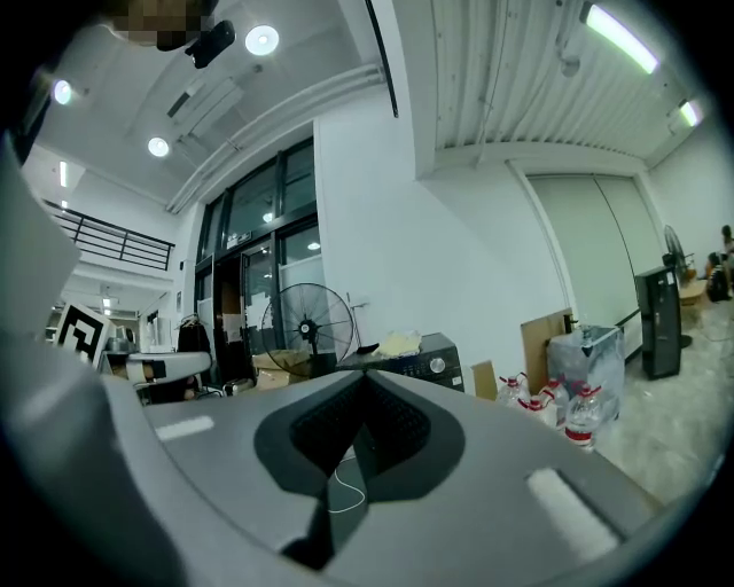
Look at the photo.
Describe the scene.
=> A wide fisheye view shows a white-walled indoor space with bright ceiling lights, tall dark-framed windows and an upper-level railing. Along the wall are a large round fan, a dark appliance with a dial, cardboard and clear bottles with red caps. The gripper's grey and black jaws fill the foreground.
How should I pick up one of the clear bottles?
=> Lift it by its red handle, keeping it upright.
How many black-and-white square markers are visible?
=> There is one black-and-white marker, on the left.
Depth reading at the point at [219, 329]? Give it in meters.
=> Approximately 2.60 m
